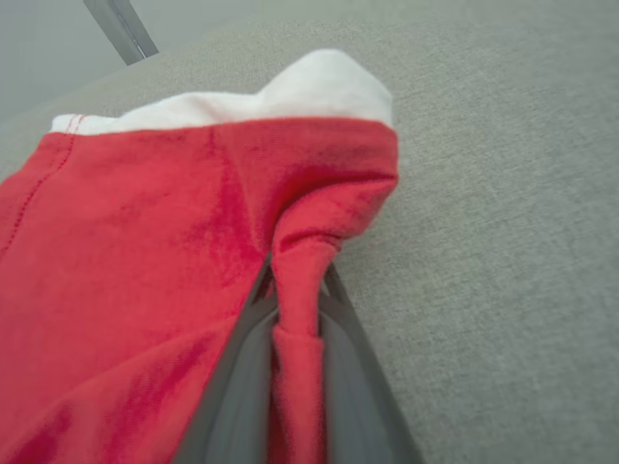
Please tell me the depth of the spot at (532, 109) as seen from the camera. A rough figure will do.
Around 6 inches.

Is the spot at (485, 76) nearer to the point the photo was taken from than the spot at (9, 73)? True or false?
True.

Find the distance between the spot at (439, 227) and the camera. A rough figure will do.
Around 5 inches.

